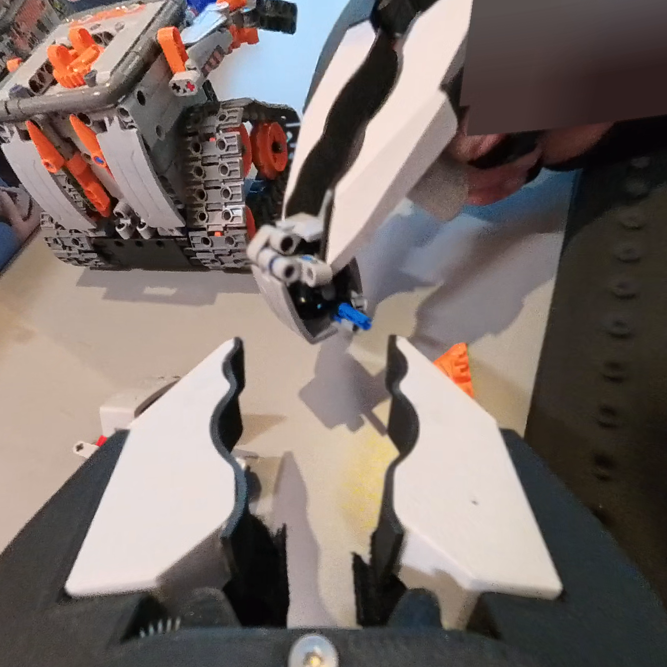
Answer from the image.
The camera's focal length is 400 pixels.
How far apart are the spot at (297, 52) and the spot at (181, 307) in real space, point to point? [centimetres] Number only.
Answer: 30.4
Which object lies further away from the lens, the spot at (302, 65) or the spot at (119, 208)?
Answer: spot at (302, 65)
Say the depth of the spot at (438, 255). [centimetres] Number only.
Answer: 25.2
Is the spot at (297, 52) less than 33 centimetres away from where the picture was taken? Write 1 for yes and 0 for no.
Answer: 0
